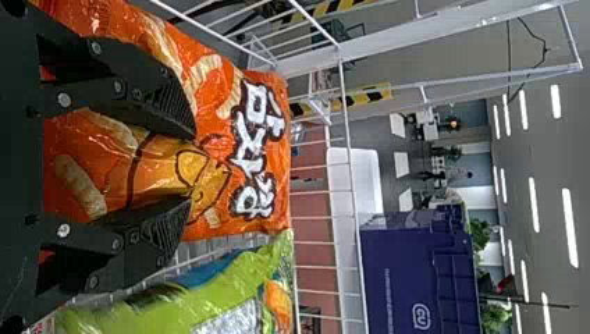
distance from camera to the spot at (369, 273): 93.5 cm
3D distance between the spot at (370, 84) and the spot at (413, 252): 140.0 cm
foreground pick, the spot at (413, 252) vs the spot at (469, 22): The spot at (469, 22)
